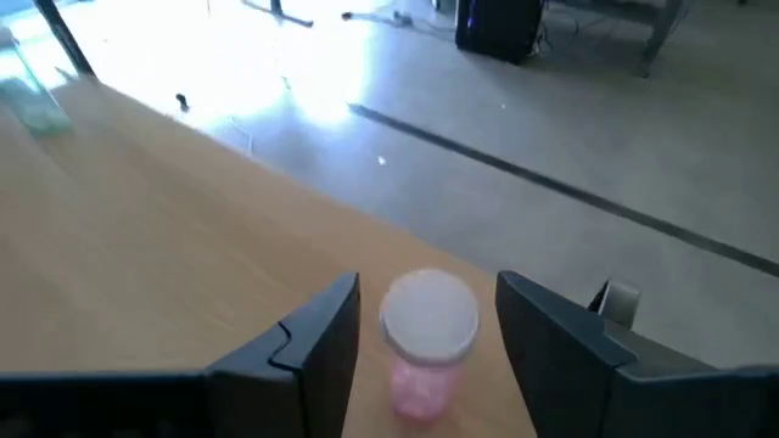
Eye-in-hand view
- How much up or down, in gripper terms, separates the jaws' aim from the pink bottle? Answer in a sentence.
- Relative to where the jaws point in the wrist view, the pink bottle is 0.5 cm down.
- In which direction and by how much should the end effector translate sideways to align with the pink bottle? Answer in a sentence.
- Compared with the fingertips, the pink bottle sits off to the side by 0.2 cm to the left.
- Give me the range from the camera to the pink bottle. Answer in a sentence.
- In camera coordinates, the pink bottle has a depth of 10.3 cm.
